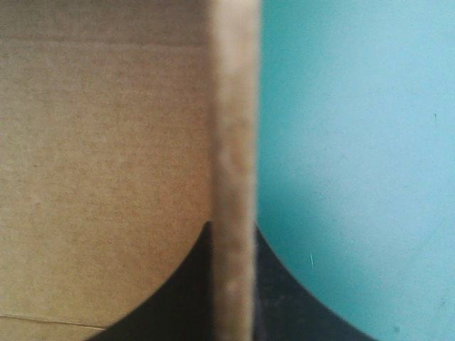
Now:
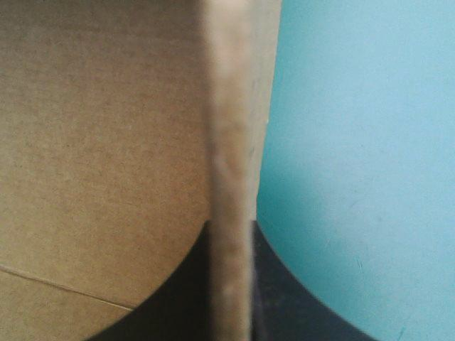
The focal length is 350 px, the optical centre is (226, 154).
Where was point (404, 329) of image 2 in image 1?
hidden
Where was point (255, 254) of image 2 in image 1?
on the gripper
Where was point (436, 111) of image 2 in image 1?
[387, 123]
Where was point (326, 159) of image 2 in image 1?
[286, 163]
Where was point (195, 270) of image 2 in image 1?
on the gripper
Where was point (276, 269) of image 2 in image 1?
on the gripper
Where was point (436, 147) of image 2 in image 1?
[385, 156]
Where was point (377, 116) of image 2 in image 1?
[334, 125]
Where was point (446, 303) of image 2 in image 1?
[382, 301]
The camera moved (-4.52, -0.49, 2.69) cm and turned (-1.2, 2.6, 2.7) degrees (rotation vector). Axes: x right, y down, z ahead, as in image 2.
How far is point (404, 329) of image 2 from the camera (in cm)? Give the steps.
In image 1: hidden, so can't triangulate
Depth by eye: about 25.5 cm
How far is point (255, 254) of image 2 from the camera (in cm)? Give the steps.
In image 1: it moves with the camera, so can't triangulate
Depth by eye: about 9.5 cm
